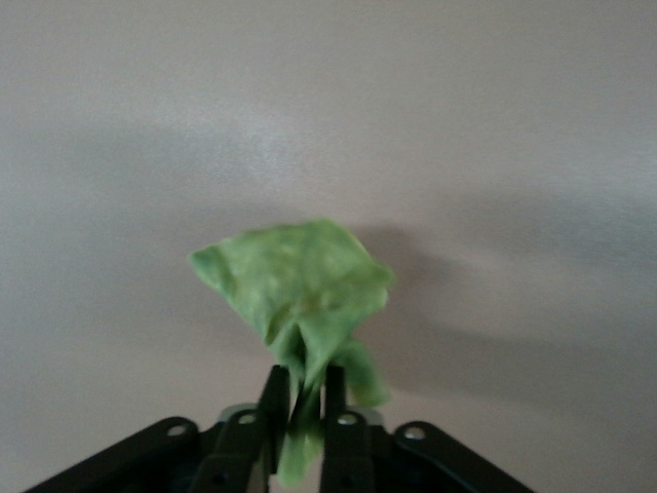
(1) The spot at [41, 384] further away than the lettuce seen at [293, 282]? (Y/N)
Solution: Y
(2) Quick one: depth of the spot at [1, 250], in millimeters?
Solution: ~280 millimeters
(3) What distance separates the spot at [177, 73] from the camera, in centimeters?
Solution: ~23.6 centimeters
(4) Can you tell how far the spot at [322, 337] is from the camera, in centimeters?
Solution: ~15.7 centimeters
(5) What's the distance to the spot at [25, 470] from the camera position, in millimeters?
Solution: ~308 millimeters
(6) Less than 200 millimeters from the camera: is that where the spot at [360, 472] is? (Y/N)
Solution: Y
